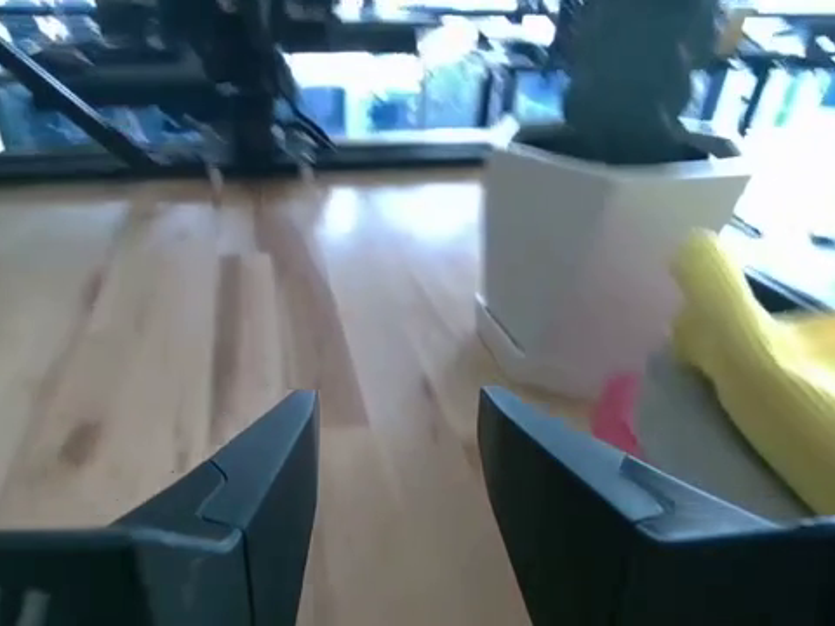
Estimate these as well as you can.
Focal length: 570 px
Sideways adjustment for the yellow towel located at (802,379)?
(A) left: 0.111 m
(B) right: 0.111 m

B

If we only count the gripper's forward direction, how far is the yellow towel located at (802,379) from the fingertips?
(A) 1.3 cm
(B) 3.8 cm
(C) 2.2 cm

B

